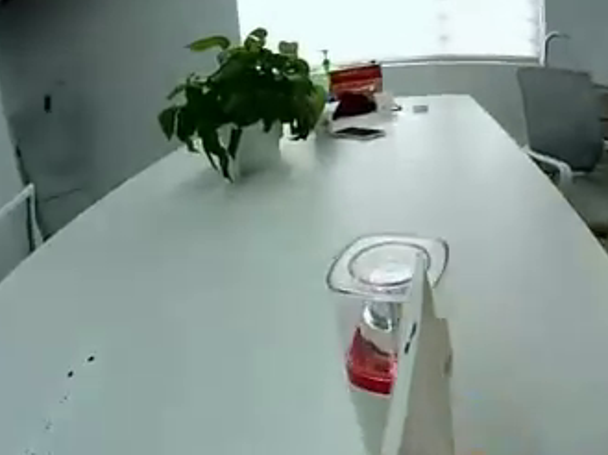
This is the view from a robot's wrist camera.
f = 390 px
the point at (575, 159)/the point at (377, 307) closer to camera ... point at (377, 307)
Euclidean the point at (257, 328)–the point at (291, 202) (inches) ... 13
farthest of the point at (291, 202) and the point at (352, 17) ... point at (352, 17)
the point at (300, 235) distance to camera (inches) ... 22
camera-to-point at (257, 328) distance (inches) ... 15
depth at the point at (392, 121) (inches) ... 47
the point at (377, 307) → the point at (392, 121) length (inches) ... 46
